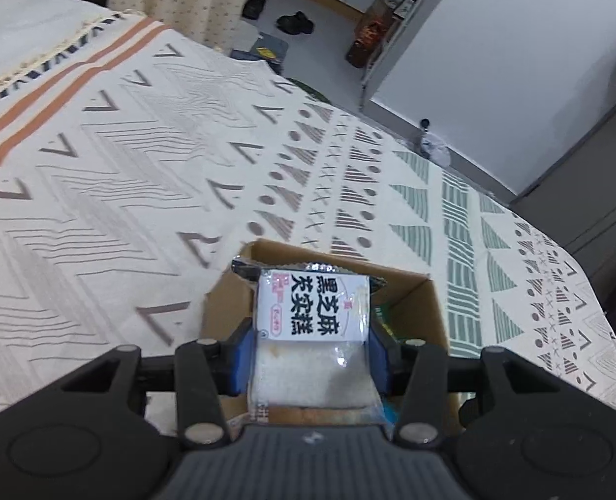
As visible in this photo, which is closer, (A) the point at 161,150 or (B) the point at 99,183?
(B) the point at 99,183

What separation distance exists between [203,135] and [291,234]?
16.3 cm

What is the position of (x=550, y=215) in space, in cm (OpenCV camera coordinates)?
(109.9, -14.8, 139.0)

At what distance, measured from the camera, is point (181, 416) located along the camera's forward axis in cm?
6.5

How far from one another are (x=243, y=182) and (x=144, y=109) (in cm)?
15.8

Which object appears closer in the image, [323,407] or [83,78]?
[323,407]

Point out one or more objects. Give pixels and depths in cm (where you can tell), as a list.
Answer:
- open cardboard box [420, 305]: 28.6 cm
- bed cover [95, 187]: 31.0 cm
- clear-wrapped white cake snack [314, 319]

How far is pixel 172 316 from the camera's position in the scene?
10.91 inches

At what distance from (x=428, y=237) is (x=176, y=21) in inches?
24.96

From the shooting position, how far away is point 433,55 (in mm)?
1242

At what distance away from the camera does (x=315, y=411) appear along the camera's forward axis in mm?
122

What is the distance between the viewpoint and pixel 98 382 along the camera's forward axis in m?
0.080

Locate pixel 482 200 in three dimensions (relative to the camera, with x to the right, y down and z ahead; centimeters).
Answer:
(31.4, -8.7, 60.2)

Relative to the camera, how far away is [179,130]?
39.7 centimetres

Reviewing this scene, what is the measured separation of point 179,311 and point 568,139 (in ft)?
5.814

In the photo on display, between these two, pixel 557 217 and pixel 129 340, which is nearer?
pixel 129 340

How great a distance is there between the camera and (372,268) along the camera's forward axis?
0.874 feet

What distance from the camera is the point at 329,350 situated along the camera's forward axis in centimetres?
13.1
